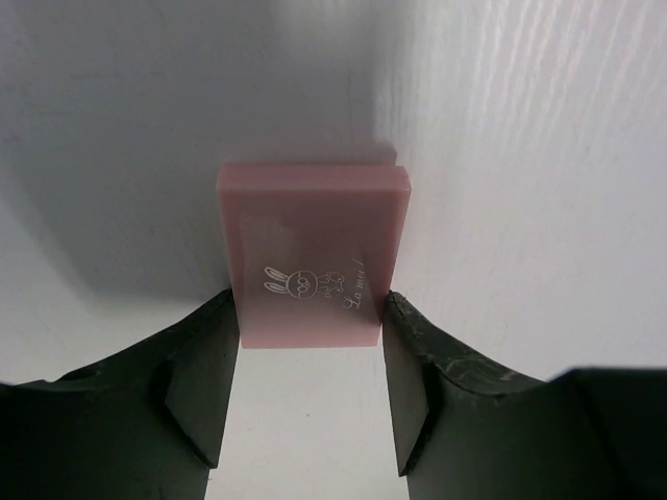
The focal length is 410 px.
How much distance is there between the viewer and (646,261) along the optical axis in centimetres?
16.9

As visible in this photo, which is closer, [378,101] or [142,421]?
[142,421]

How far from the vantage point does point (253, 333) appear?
0.459ft

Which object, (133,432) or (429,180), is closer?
(133,432)

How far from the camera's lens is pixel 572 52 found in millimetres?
102

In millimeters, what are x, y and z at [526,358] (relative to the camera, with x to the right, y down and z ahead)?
(106, 55, 213)

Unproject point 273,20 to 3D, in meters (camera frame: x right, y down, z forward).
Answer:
(-0.011, -0.051, 0.088)

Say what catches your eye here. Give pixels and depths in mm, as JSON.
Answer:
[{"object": "pink square", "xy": [312, 240], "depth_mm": 114}]

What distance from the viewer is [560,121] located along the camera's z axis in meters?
0.116

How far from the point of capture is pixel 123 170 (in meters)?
0.107

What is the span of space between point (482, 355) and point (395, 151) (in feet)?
0.194

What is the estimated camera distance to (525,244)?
0.151m

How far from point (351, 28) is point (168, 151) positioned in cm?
5.4

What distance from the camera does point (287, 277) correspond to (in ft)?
0.405

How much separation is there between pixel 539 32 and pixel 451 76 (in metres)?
0.022

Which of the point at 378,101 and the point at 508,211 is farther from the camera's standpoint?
the point at 508,211

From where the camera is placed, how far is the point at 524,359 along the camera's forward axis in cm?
21.4

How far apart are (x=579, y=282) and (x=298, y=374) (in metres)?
0.130
